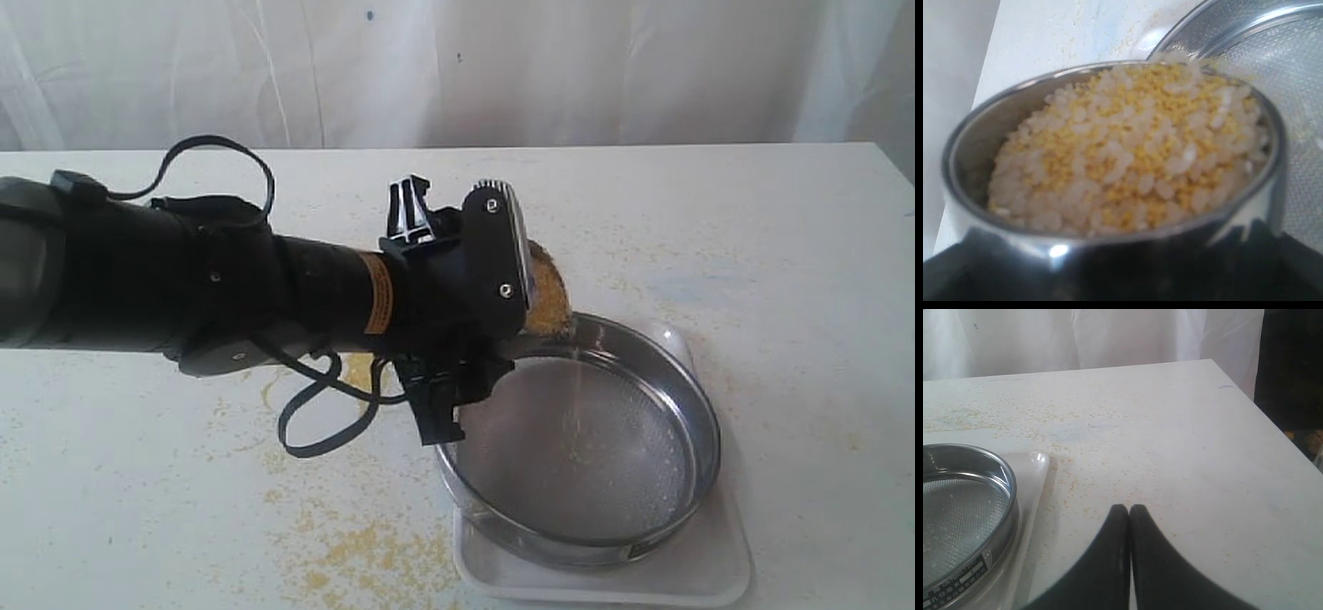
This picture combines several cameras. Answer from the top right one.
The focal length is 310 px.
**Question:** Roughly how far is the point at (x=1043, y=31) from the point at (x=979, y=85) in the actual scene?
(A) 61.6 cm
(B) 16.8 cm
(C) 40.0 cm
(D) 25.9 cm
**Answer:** B

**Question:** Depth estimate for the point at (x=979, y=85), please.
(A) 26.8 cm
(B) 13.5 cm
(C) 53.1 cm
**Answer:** C

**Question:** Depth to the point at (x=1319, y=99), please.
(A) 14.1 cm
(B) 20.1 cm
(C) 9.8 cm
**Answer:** B

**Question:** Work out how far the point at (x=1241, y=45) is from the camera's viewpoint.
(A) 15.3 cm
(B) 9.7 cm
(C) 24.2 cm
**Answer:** C

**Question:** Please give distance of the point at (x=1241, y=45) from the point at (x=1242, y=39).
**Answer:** 0.5 cm

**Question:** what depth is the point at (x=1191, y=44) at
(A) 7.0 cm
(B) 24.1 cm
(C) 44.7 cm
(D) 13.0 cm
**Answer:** B

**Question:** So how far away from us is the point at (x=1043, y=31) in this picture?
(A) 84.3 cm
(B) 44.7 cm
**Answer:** B

